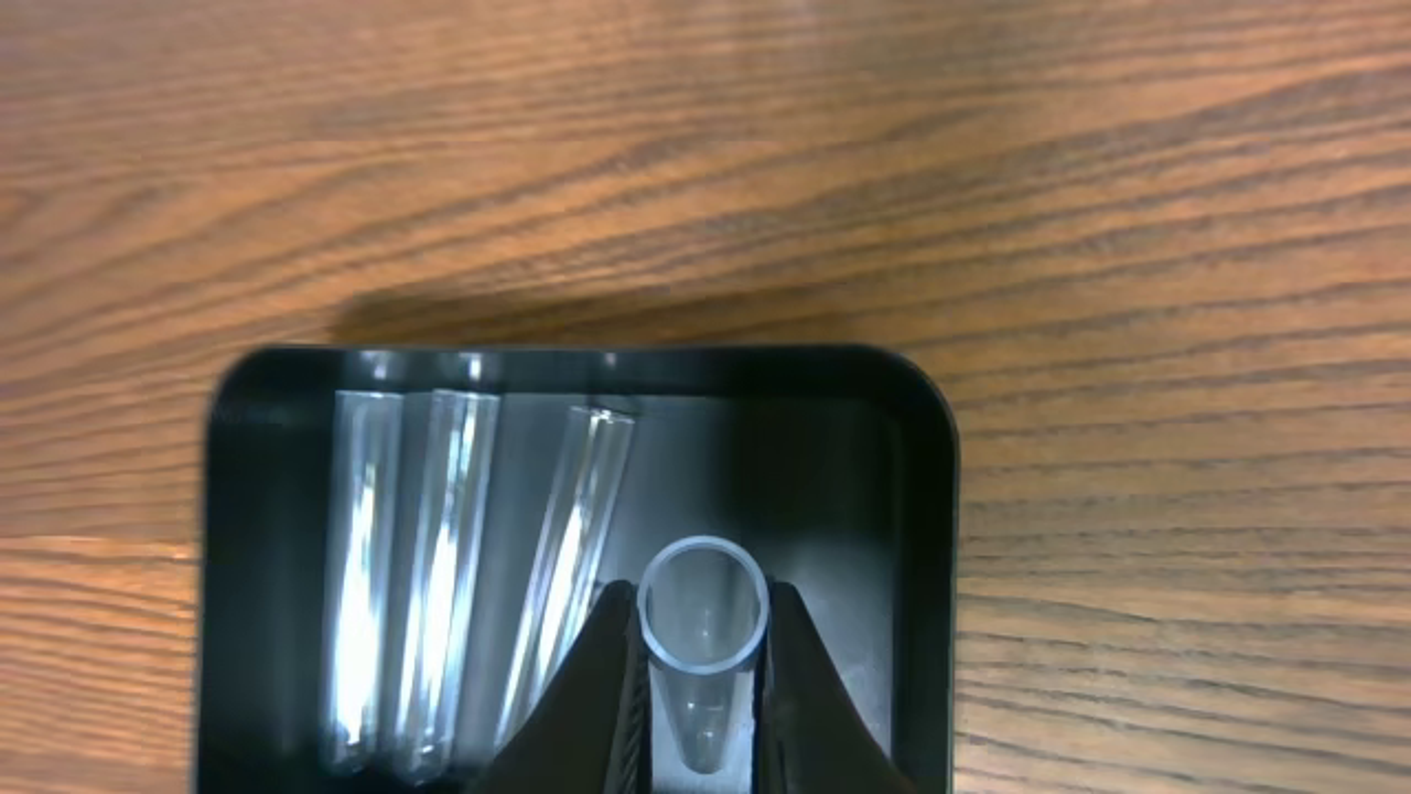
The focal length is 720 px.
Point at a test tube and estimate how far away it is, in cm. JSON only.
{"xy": [364, 409], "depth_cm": 21.6}
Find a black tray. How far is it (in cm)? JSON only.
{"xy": [796, 453], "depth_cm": 19.3}
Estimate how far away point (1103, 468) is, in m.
0.178
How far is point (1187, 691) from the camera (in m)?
0.172
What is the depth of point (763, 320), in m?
0.198
